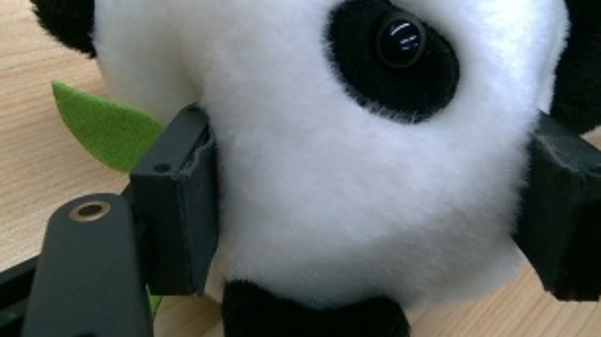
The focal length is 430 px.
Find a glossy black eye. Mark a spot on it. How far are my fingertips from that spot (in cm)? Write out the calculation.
Where the fingertips would meet: pixel (352, 146), depth ≈ 11.2 cm
Glossy black eye: pixel (400, 36), depth ≈ 8.4 cm
Forward = object depth - fingertip depth = 8.4 - 11.2 = -2.8 cm
Right of the fingertips ≈ 0.7 cm
Down from the fingertips ≈ -2.3 cm
Total distance = sqrt(forward^2 + right^2 + down^2) = sqrt((-2.8)^2 + 0.7^2 + (-2.3)^2) = 3.7 cm
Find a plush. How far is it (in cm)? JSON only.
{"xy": [373, 20], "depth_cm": 8.4}
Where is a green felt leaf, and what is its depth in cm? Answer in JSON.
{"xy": [117, 131], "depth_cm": 11.7}
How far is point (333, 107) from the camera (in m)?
0.084
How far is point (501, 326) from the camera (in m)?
0.148
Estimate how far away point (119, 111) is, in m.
0.118
